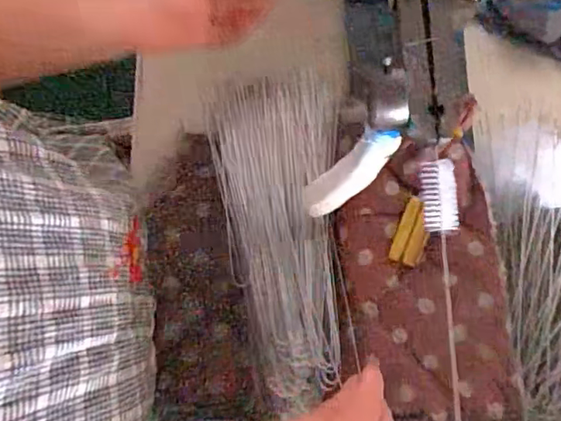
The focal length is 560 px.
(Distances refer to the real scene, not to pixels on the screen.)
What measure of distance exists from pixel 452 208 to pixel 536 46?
0.879 ft

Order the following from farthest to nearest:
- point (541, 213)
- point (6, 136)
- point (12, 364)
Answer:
point (541, 213) > point (6, 136) > point (12, 364)

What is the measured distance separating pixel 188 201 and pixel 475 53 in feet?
0.981

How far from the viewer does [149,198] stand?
18.83 inches

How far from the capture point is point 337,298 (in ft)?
1.426

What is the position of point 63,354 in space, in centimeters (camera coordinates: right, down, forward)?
(-10.6, 7.0, 29.5)

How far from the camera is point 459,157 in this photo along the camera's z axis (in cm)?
41.7

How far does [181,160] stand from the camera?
489 mm

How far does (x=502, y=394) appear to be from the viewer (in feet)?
1.306

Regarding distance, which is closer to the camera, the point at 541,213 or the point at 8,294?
the point at 8,294

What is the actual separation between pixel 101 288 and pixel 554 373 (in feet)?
1.069

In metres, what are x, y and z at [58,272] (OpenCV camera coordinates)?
(-0.112, 0.031, 0.302)

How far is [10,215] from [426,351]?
0.281 metres

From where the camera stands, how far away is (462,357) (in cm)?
39.9

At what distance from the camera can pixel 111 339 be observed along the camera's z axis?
1.082 feet

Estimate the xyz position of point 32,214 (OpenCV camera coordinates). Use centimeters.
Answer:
(-12.4, 0.1, 29.7)

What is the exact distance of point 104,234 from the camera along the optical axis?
340 mm

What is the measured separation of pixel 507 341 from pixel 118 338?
260 millimetres

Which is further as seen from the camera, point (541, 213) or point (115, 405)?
point (541, 213)

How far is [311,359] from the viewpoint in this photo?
1.424 feet

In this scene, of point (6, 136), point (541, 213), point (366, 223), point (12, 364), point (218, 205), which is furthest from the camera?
point (218, 205)

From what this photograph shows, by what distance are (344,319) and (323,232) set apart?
0.225ft

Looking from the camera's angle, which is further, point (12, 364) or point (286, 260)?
point (286, 260)
